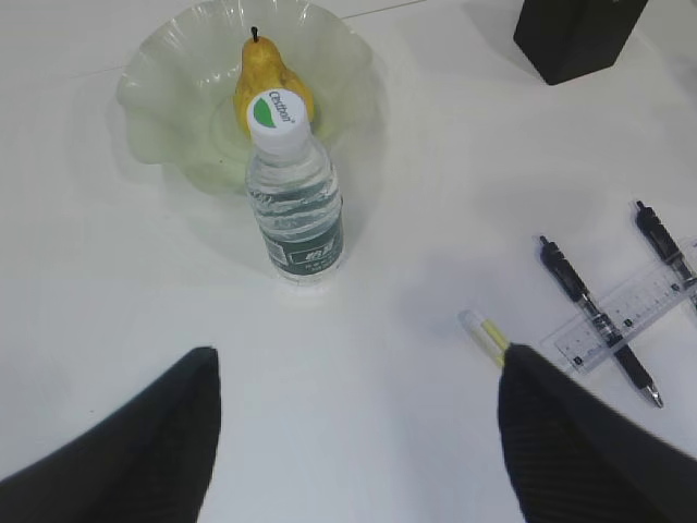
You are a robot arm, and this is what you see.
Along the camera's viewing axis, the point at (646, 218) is 17.1 inches out.
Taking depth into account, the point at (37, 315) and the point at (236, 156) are 8.1 inches apart.
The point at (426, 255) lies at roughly 17.1 inches from the camera.
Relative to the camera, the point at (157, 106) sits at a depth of 18.5 inches.
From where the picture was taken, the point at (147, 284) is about 16.9 inches away.
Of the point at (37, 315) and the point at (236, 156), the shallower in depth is the point at (37, 315).
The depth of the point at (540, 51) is 20.1 inches.
